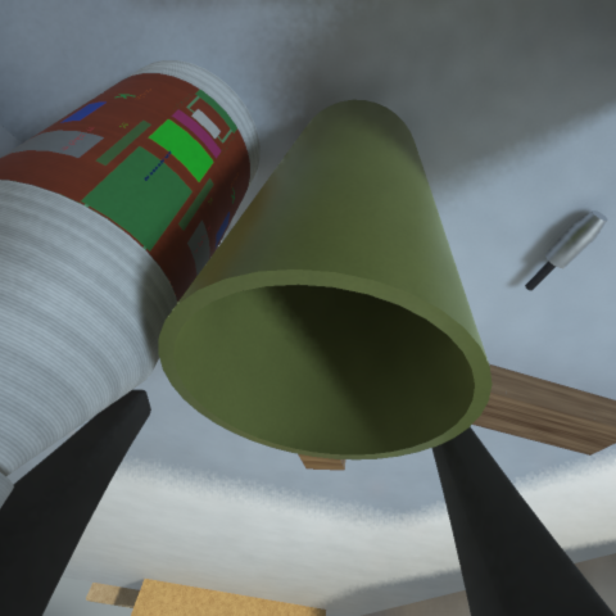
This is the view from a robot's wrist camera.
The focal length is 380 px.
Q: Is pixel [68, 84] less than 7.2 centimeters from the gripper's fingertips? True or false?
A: false
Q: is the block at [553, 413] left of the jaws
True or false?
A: false
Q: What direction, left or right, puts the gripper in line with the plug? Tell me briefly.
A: The plug? right.
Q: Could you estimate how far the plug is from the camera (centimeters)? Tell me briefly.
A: 15.6 centimeters from the camera.
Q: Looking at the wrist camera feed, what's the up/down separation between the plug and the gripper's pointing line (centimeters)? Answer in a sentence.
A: Move 3.8 centimeters up.
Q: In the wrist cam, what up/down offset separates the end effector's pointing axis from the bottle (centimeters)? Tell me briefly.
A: 6.0 centimeters up.
